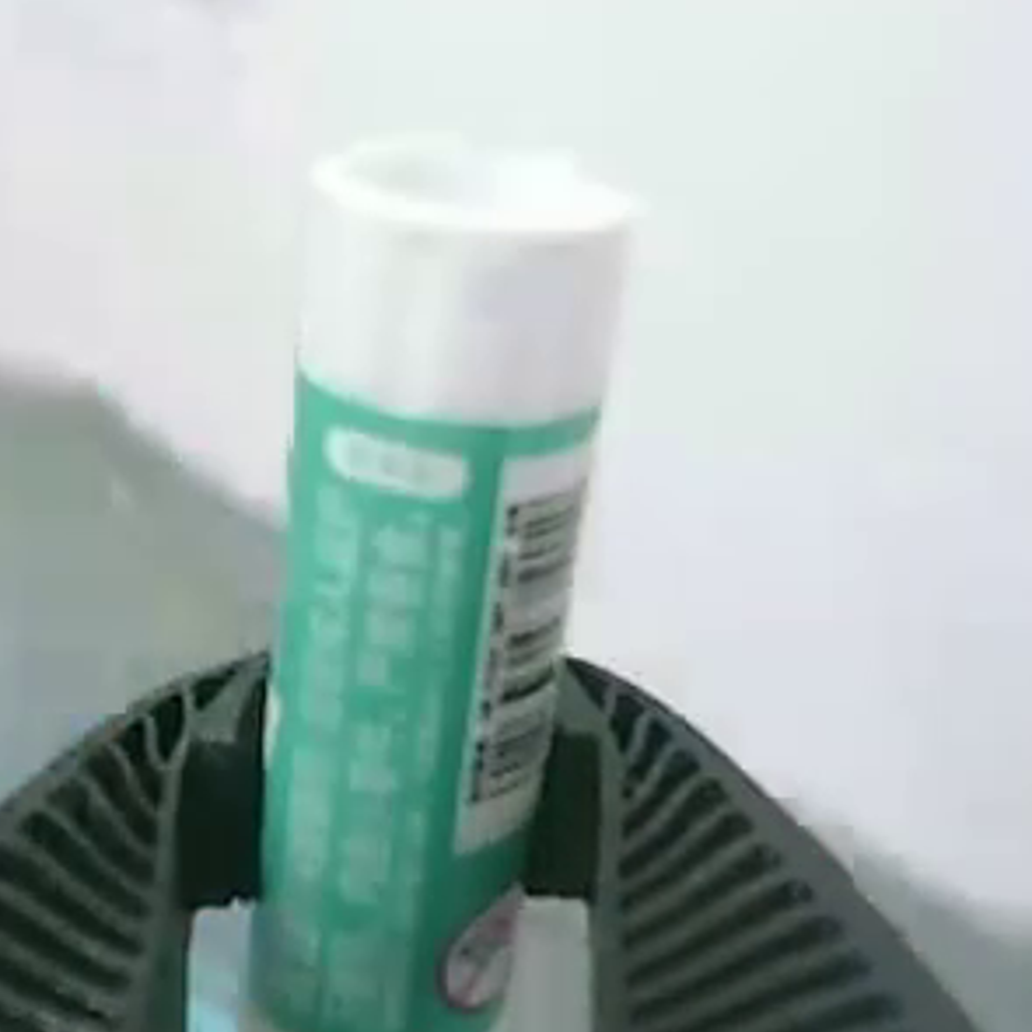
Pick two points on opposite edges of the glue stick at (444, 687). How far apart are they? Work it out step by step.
True span ~ 1.9 cm
Edge pixels: (275, 672), (554, 697)
Span in pixels = sqrt((554 - 275)**2 + (697 - 672)**2) = 280 px
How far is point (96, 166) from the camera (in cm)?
67.8
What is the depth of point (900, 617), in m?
0.492
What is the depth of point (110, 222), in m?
0.683
